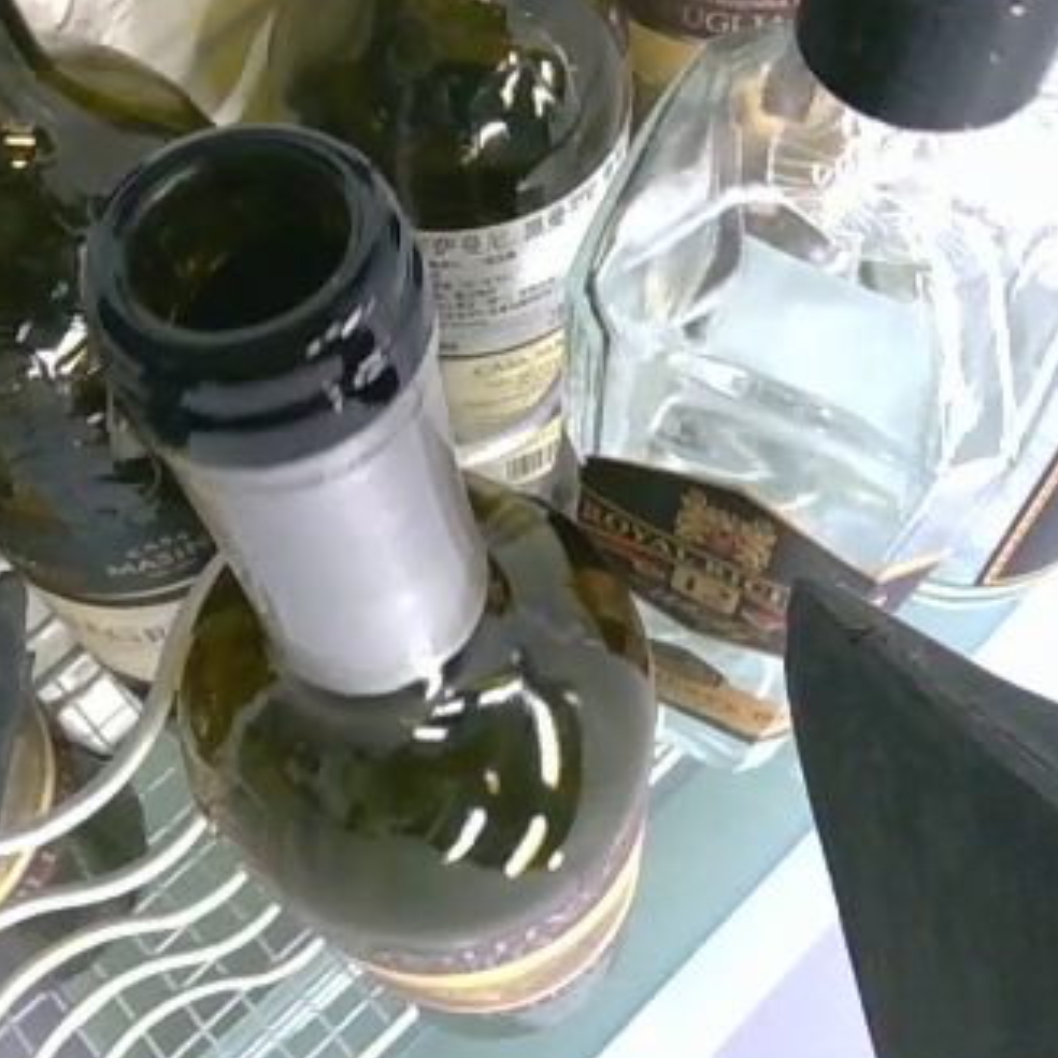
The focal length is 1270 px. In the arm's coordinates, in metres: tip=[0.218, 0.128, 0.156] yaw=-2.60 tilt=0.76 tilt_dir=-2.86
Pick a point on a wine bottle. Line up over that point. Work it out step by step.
Wine bottle: at (408, 666)
Spot straight below the gripper: (408, 607)
Gap right in the picture ≈ -0.004 m
Gap up in the picture ≈ -0.005 m
Picture right, in the arm's axes = (cos(yaw), sin(yaw)) = (cos(-2.60), sin(-2.60)) = (-0.857, -0.516)
Picture up, in the arm's axes = (-sin(yaw), cos(yaw)) = (0.516, -0.857)
Move = gap right · picture right + gap up · picture up = -0.004 · (-0.857, -0.516) + (-0.005) · (0.516, -0.857) = (0.001, 0.006) m
Target = tip + move = (0.218, 0.128) + (0.001, 0.006) = (0.219, 0.134) m
Distance to move = √(0.001² + 0.006²) = 0.006 m
Lined up already (within 0.02 m)? 0.006 < 0.02, so yes
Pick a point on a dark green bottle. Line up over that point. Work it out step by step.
Dark green bottle: at (443, 37)
Spot straight below the gripper: (408, 607)
Gap right in the picture ≈ 0.082 m
Gap up in the picture ≈ -0.020 m, ignoring height (the point only appears above the landing spot because of the viewpoint)
Picture right, in the arm's axes = (cos(yaw), sin(yaw)) = (cos(-2.60), sin(-2.60)) = (-0.857, -0.516)
Picture up, in the arm's axes = (-sin(yaw), cos(yaw)) = (0.516, -0.857)
Move = gap right · picture right + gap up · picture up = 0.082 · (-0.857, -0.516) + (-0.020) · (0.516, -0.857) = (-0.081, -0.025) m
Target = tip + move = (0.218, 0.128) + (-0.081, -0.025) = (0.137, 0.103) m
Distance to move = √((-0.081)² + (-0.025)²) = 0.085 m
Lined up already (within 0.02 m)? 0.085 ≥ 0.02, so no
